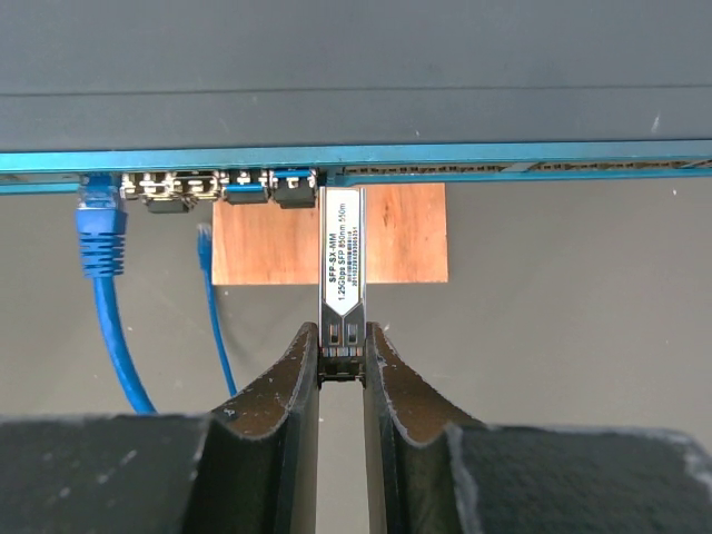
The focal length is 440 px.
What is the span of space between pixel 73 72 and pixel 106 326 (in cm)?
7.7

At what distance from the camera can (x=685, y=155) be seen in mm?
129

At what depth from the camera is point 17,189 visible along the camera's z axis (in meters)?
0.15

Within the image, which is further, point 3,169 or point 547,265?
point 547,265

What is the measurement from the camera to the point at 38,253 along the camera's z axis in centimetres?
39.7

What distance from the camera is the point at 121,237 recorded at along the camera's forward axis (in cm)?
14.6

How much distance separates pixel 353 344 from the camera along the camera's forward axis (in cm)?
12.7

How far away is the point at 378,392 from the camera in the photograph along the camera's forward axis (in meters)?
0.09

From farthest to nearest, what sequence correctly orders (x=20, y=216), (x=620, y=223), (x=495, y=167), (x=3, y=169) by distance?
1. (x=620, y=223)
2. (x=20, y=216)
3. (x=495, y=167)
4. (x=3, y=169)

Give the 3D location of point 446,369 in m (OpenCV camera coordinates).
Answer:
(0.088, 0.096, 0.423)

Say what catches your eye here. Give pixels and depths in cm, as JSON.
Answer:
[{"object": "plug", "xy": [340, 267], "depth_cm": 12.3}]

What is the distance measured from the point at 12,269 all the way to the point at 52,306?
5.0cm

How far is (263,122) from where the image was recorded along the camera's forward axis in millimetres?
121

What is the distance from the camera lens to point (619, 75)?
0.13 meters

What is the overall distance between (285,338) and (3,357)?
0.828ft

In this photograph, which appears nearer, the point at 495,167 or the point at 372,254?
the point at 495,167

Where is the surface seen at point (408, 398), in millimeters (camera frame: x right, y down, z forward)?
(11, 26, 87)

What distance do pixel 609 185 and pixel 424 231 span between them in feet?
0.68
